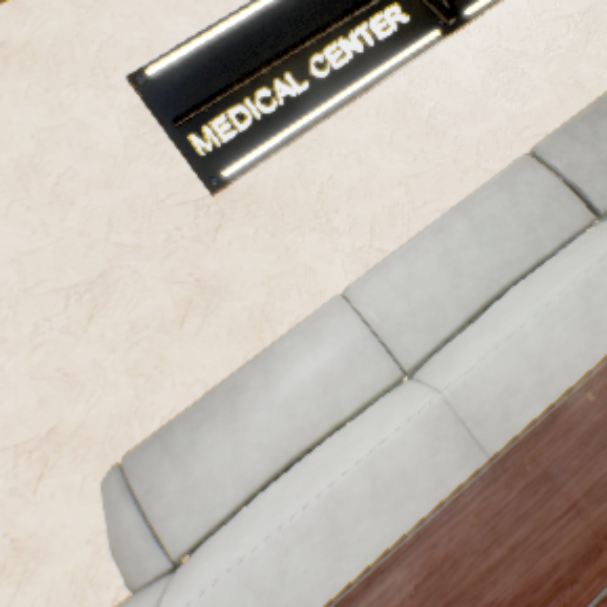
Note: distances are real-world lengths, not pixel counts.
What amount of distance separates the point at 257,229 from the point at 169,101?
781 millimetres

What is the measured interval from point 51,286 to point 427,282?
1.76 metres

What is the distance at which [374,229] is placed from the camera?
3.39 m

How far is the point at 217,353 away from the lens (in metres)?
3.37

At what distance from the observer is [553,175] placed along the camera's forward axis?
316cm

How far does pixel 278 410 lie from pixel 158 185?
1.25 m

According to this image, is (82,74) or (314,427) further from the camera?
(82,74)

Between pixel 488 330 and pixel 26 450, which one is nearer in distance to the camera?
pixel 488 330

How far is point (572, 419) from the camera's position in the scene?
1.47m

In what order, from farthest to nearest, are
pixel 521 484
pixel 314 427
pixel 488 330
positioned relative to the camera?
pixel 314 427 > pixel 488 330 > pixel 521 484

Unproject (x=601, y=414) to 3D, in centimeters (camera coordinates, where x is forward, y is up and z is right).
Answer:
(137, -23, 62)

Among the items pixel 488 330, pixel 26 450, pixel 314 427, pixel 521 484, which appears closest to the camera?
pixel 521 484

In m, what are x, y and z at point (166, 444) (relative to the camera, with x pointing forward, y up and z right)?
(3.16, -0.58, -0.56)

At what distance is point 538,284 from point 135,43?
2355mm

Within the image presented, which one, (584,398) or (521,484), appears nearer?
(521,484)

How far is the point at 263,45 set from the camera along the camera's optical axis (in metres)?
3.39

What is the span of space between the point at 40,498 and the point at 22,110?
5.94ft

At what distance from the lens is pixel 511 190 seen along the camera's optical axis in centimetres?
320

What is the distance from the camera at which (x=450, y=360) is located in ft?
8.73

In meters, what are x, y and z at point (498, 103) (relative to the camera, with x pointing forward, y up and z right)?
(3.43, 1.08, 1.06)

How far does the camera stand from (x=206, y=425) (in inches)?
124

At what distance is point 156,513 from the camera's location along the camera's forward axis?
3052mm

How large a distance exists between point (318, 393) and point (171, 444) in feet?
2.18
